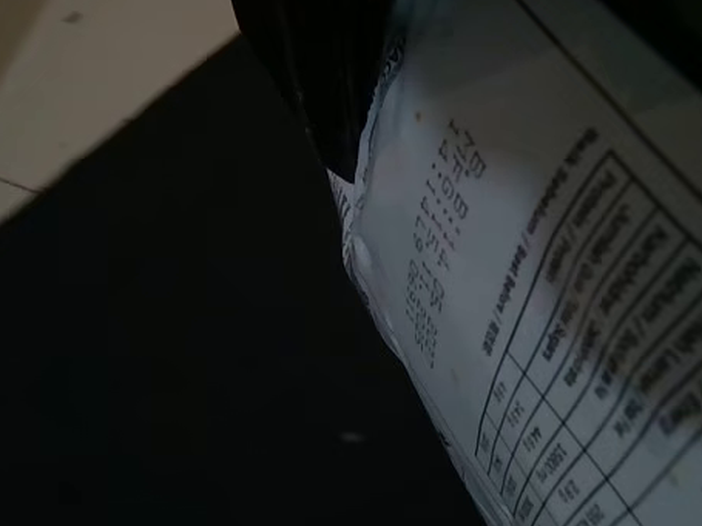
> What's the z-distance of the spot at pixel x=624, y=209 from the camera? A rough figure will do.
Its depth is about 8cm.
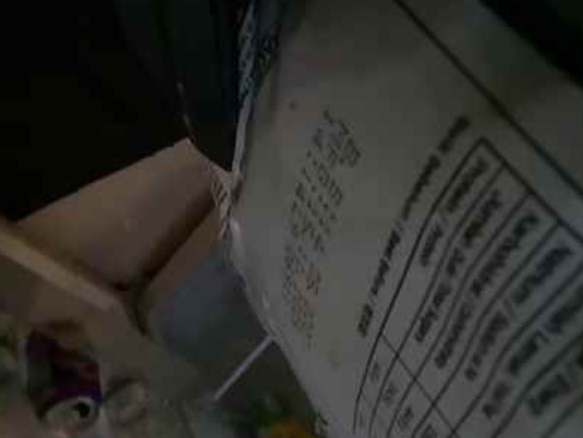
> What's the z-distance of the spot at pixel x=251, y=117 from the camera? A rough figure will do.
Its depth is about 9cm.
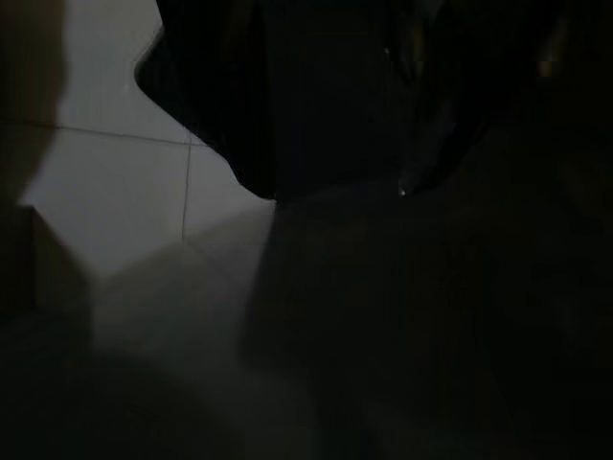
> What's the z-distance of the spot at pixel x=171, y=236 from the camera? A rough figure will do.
Its depth is about 80cm.
